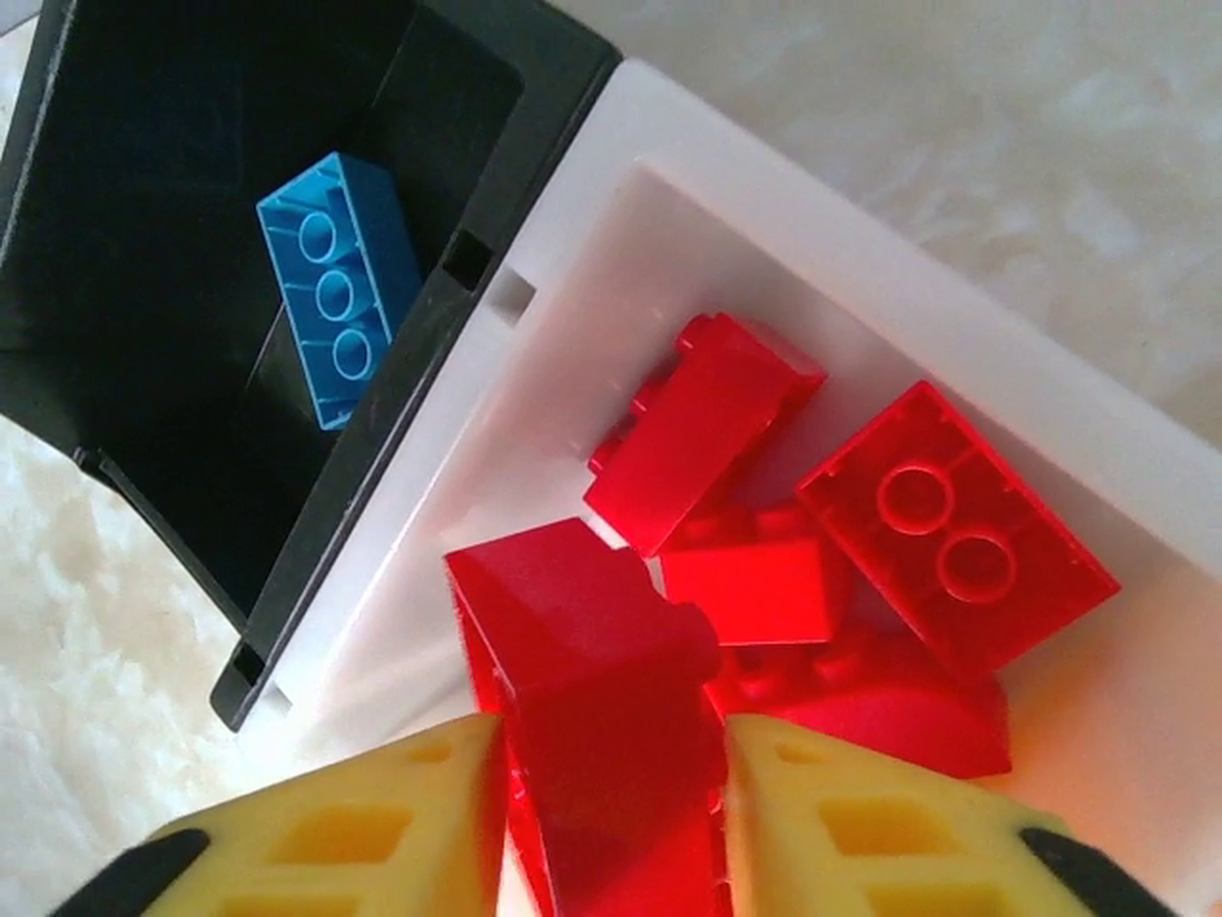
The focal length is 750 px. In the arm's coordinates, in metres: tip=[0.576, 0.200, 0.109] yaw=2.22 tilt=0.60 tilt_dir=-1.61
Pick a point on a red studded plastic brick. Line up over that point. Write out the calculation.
Red studded plastic brick: at (575, 669)
Spot straight below the gripper: (616, 750)
Error right in the picture ~ 0.002 m
Error up in the picture ~ 0.014 m
Picture right, in the arm's axes = (cos(yaw), sin(yaw)) = (cos(2.22), sin(2.22)) = (-0.605, 0.797)
Picture up, in the arm's axes = (-sin(yaw), cos(yaw)) = (-0.797, -0.605)
Move = error right * picture right + error up * picture up = 0.002 * (-0.605, 0.797) + 0.014 * (-0.797, -0.605) = (-0.012, -0.007) m
New position = tip + move = (0.576, 0.200) + (-0.012, -0.007) = (0.564, 0.193) m
Distance to move = sqrt((-0.012)**2 + (-0.007)**2) = 0.014 m
Lined up before the move (within 0.02 m)? 0.014 < 0.02, so yes
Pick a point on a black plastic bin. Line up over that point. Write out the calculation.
Black plastic bin: at (115, 251)
Spot straight below the gripper: (616, 750)
Error right in the picture ~ -0.151 m
Error up in the picture ~ 0.081 m
Picture right, in the arm's axes = (cos(yaw), sin(yaw)) = (cos(2.22), sin(2.22)) = (-0.605, 0.797)
Picture up, in the arm's axes = (-sin(yaw), cos(yaw)) = (-0.797, -0.605)
Move = error right * picture right + error up * picture up = -0.151 * (-0.605, 0.797) + 0.081 * (-0.797, -0.605) = (0.027, -0.169) m
New position = tip + move = (0.576, 0.200) + (0.027, -0.169) = (0.603, 0.031) m
Distance to move = sqrt(0.027**2 + (-0.169)**2) = 0.171 m
Lined up before the move (within 0.02 m)? 0.171 >= 0.02, so no
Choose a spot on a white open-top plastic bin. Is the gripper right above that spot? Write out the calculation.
White open-top plastic bin: at (764, 251)
Spot straight below the gripper: (616, 750)
Error right in the picture ~ 0.015 m
Error up in the picture ~ 0.061 m
Picture right, in the arm's axes = (cos(yaw), sin(yaw)) = (cos(2.22), sin(2.22)) = (-0.605, 0.797)
Picture up, in the arm's axes = (-sin(yaw), cos(yaw)) = (-0.797, -0.605)
Move = error right * picture right + error up * picture up = 0.015 * (-0.605, 0.797) + 0.061 * (-0.797, -0.605) = (-0.058, -0.025) m
New position = tip + move = (0.576, 0.200) + (-0.058, -0.025) = (0.518, 0.175) m
Distance to move = sqrt((-0.058)**2 + (-0.025)**2) = 0.063 m
Lined up (within 0.02 m)? 0.063 >= 0.02, so no
